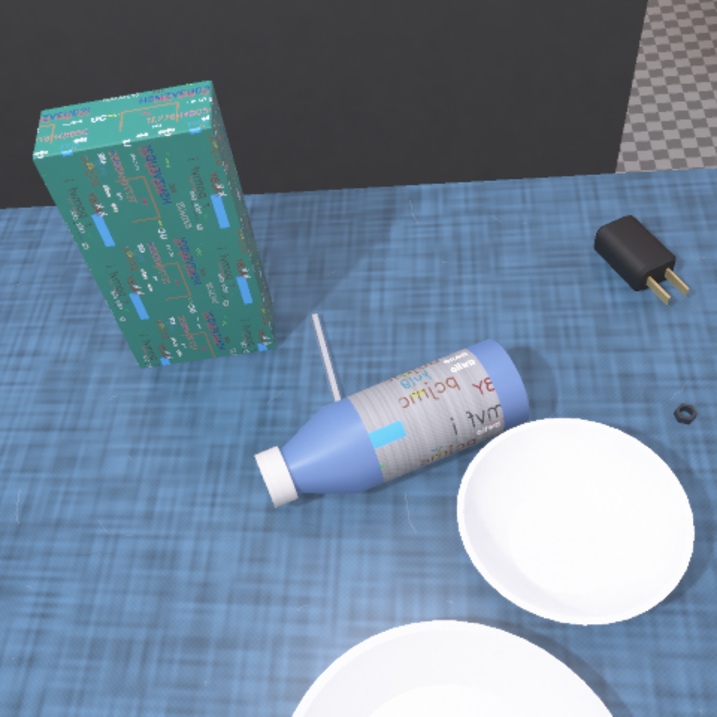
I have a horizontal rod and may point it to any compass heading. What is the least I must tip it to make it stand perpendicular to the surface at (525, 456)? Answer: 33°
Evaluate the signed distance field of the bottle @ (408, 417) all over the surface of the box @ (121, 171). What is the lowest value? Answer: 0.075 metres
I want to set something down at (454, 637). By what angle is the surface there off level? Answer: 38°
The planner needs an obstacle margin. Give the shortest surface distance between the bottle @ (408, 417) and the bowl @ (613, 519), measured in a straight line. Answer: 0.009 metres
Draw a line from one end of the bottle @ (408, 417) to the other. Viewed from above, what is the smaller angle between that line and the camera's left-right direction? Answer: 24°
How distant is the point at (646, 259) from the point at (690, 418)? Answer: 0.102 metres
